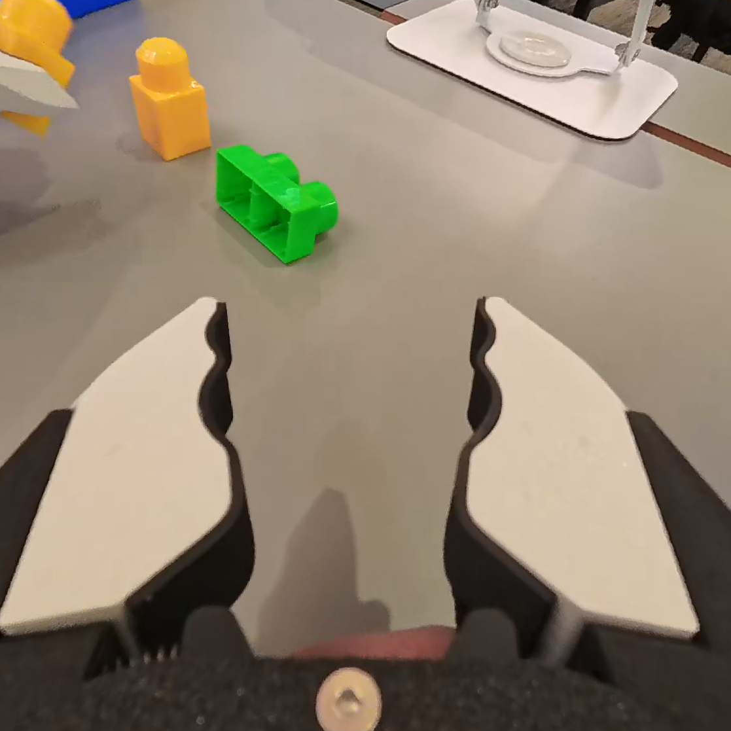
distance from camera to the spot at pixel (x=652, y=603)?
0.064 metres.
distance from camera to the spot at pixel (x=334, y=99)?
0.377 metres.
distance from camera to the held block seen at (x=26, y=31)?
0.220 metres.
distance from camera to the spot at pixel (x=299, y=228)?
0.256 metres.
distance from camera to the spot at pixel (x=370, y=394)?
0.230 metres.
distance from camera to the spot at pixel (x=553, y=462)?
0.082 metres.
